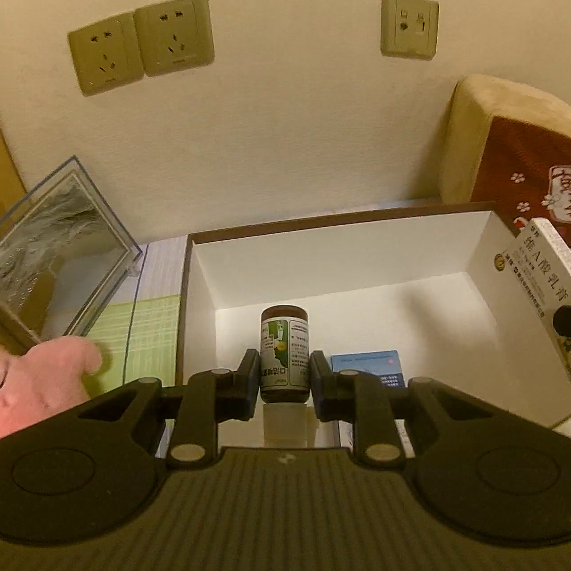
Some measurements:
**Imagine someone sliding the small brown bottle at (283,324) over to the white cardboard box at (412,282). Right or left, in the image?**
Right

**is the white cardboard box at (412,282) farther from the camera than the small brown bottle at (283,324) or closer? one word please**
Farther

**Does the small brown bottle at (283,324) span more than 50 millimetres in width?**
No

